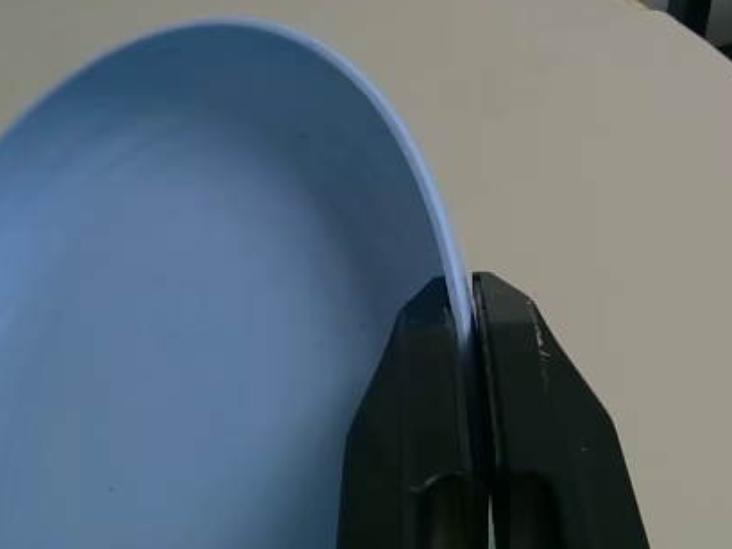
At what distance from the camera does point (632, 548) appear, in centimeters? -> 7.1cm
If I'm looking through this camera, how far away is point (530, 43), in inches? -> 16.3in
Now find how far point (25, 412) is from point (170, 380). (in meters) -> 0.044m
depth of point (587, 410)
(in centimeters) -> 8.8cm
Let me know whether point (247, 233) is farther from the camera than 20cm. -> no
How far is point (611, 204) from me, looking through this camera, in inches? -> 12.1in
